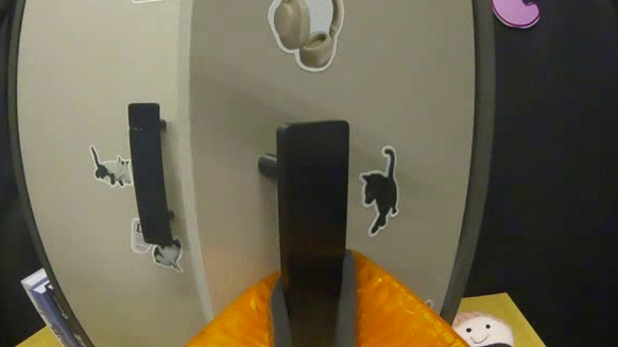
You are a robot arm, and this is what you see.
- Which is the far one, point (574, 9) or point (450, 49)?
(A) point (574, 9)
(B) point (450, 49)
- (A)
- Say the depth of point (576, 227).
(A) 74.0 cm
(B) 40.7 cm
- (B)
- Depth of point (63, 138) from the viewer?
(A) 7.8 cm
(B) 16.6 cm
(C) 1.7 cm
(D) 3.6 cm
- (B)
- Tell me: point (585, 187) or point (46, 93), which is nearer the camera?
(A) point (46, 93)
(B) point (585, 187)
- (A)
